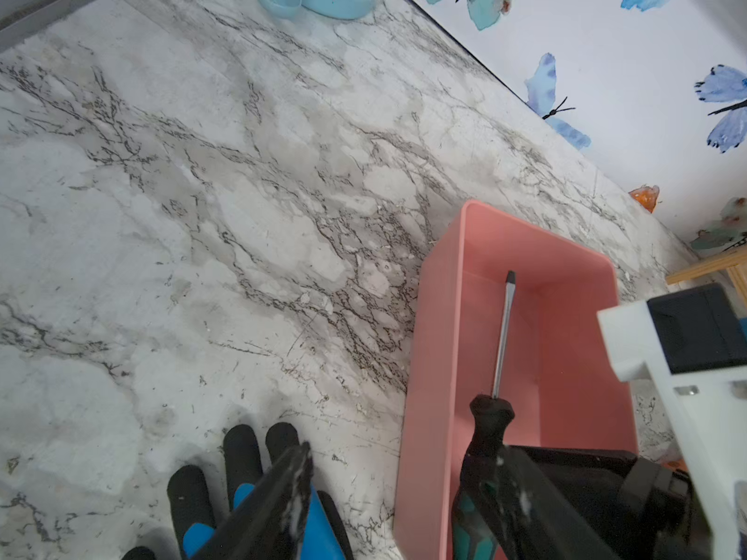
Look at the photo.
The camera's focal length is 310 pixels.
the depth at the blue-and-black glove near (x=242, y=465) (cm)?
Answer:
About 17.9 centimeters.
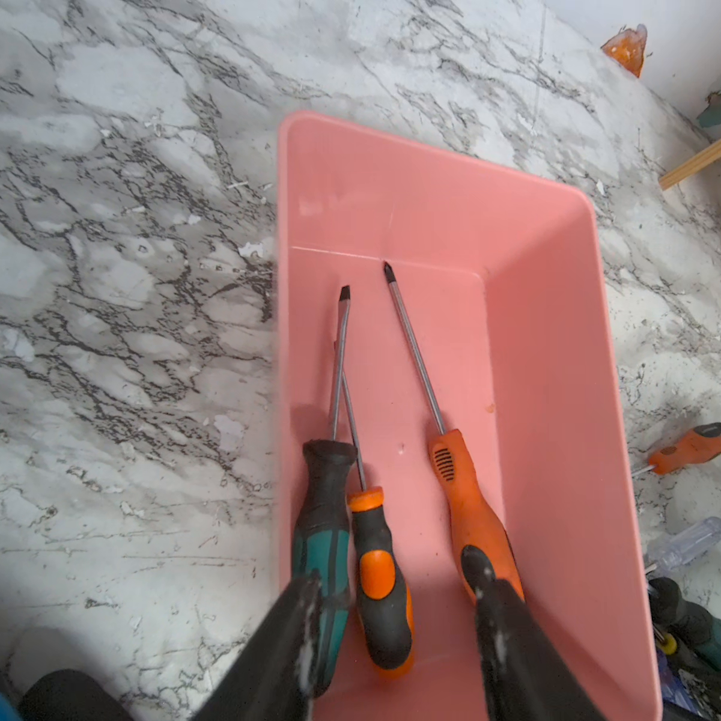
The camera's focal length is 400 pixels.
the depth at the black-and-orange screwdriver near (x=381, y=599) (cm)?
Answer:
About 18.3 centimeters.
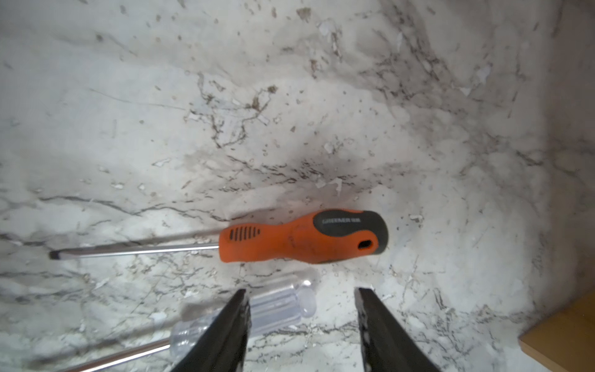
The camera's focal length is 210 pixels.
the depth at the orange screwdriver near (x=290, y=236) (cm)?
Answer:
About 9.9 centimeters.
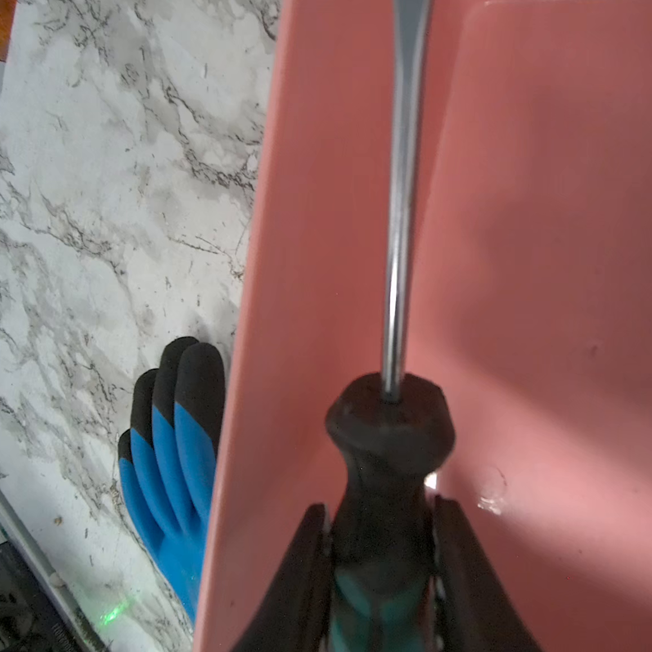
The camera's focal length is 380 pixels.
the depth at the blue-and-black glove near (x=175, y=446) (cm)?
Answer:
About 16.6 centimeters.
